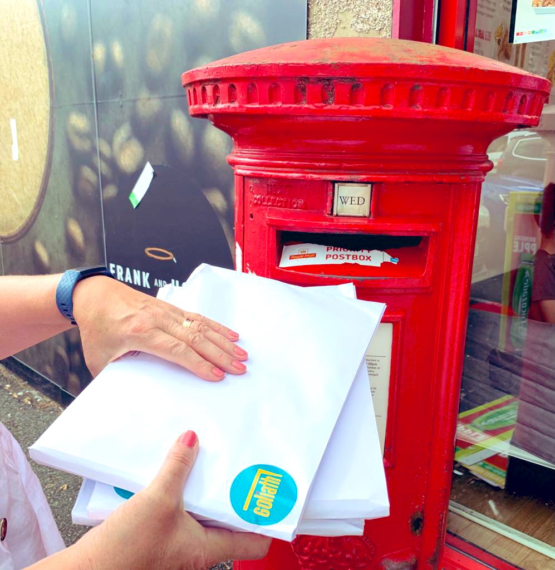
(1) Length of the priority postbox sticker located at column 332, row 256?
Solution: about 18 cm
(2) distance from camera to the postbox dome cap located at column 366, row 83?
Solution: about 111 cm
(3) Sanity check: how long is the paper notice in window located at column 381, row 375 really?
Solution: about 20 cm
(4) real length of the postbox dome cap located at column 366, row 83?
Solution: about 50 cm
